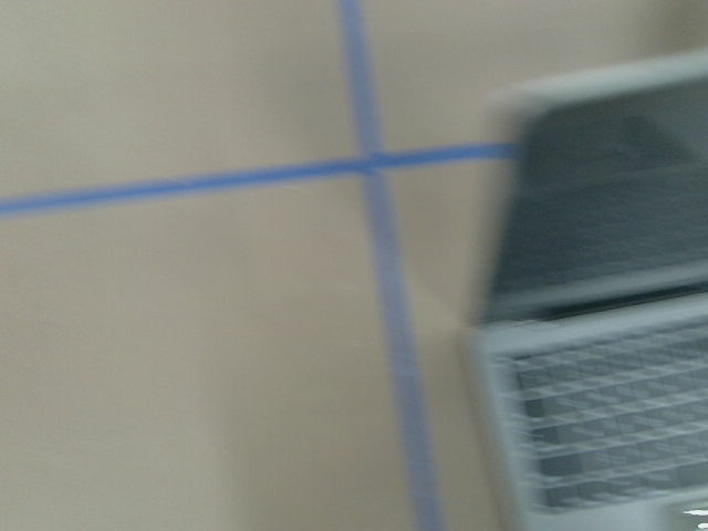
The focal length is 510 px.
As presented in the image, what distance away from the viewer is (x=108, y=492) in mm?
349

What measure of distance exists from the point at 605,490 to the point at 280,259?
0.840 feet

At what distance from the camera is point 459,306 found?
1.110 ft

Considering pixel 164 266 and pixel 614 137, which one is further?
pixel 164 266

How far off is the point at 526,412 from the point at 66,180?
1.136 feet

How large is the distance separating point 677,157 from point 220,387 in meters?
0.289

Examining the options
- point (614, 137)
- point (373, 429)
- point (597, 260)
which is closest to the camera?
point (614, 137)

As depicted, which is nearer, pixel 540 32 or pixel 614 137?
pixel 614 137

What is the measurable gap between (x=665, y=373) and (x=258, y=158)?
298 millimetres

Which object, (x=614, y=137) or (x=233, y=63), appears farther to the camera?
(x=233, y=63)

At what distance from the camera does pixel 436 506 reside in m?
0.336

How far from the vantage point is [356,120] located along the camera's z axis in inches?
13.61

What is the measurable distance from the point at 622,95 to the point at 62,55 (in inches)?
14.44

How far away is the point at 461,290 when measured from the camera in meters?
0.339

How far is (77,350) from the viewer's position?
13.88 inches

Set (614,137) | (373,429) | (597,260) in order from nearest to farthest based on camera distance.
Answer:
(614,137) → (597,260) → (373,429)

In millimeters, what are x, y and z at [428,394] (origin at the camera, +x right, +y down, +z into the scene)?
(49, 83, 338)

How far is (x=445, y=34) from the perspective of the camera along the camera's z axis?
34.4 cm

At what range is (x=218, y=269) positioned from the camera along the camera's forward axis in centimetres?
34.8

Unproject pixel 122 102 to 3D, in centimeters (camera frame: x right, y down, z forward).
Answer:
(-16.1, -11.5, 35.5)

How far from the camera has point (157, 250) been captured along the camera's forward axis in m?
0.351

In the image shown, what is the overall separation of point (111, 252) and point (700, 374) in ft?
1.294

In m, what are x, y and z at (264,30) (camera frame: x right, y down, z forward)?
(-0.061, -0.162, 0.351)
